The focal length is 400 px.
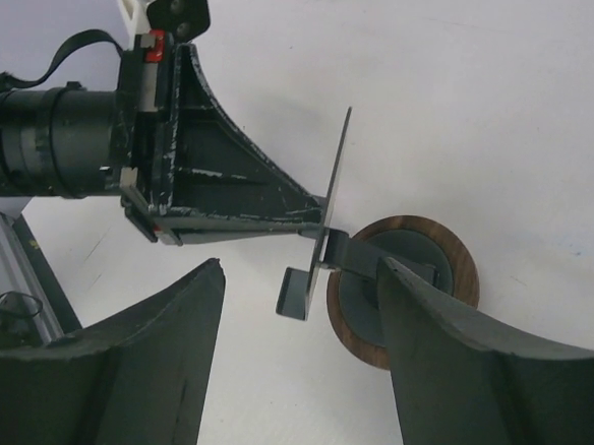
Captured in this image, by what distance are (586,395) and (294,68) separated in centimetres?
42.4

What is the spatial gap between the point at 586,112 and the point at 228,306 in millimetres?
303

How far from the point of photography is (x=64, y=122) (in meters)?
0.187

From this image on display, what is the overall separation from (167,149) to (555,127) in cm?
25.5

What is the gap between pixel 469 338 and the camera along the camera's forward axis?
0.245 ft

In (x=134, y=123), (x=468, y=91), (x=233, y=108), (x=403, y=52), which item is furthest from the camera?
(x=233, y=108)

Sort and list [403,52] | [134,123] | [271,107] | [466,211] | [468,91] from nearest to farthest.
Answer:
[134,123] → [466,211] → [468,91] → [403,52] → [271,107]

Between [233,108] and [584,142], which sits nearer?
[584,142]

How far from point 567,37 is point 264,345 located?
32.7 centimetres

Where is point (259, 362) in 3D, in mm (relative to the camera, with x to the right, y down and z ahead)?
(-28, 107, 303)

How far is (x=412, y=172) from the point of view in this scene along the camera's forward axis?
30.7 centimetres

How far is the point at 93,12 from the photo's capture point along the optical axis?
60.2 centimetres

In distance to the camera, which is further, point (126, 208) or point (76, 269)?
point (76, 269)

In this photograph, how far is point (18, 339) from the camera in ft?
1.404

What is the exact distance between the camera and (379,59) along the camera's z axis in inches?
14.59

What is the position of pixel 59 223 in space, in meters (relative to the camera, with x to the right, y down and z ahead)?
(-0.314, 0.001, 0.527)

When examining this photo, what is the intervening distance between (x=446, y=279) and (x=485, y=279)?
47 millimetres

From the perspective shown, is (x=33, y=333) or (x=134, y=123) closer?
(x=134, y=123)

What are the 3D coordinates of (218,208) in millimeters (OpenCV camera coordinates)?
(-38, -7, 193)

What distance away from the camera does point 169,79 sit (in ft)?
0.640

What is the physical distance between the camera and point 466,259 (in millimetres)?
223

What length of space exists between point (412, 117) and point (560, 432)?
30.7 centimetres

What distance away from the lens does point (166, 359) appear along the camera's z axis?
0.091 m
